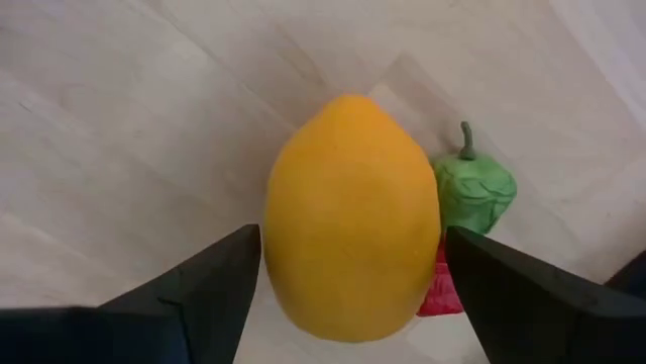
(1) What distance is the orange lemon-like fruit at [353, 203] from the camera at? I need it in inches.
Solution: approximately 3.3 inches
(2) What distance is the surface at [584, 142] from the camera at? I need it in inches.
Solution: approximately 5.2 inches
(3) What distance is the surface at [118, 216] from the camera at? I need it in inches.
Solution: approximately 4.8 inches
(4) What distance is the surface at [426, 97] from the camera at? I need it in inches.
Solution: approximately 4.7 inches
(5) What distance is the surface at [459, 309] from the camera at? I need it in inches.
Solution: approximately 5.0 inches
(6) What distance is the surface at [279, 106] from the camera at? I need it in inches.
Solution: approximately 4.6 inches
